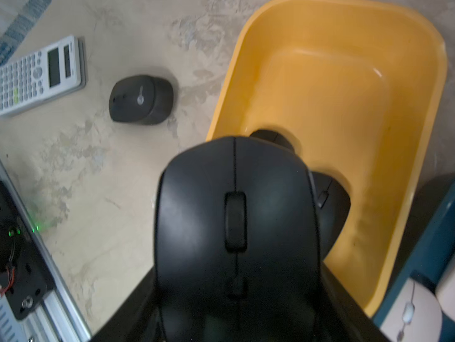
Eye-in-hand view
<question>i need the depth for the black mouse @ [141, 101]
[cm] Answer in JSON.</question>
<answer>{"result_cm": 26.1}</answer>
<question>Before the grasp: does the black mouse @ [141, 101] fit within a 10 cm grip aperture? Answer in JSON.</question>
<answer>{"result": true}</answer>
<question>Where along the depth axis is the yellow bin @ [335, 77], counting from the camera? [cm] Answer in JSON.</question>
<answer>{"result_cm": 23.3}</answer>
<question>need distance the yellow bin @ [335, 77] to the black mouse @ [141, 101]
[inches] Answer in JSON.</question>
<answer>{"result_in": 9.0}</answer>
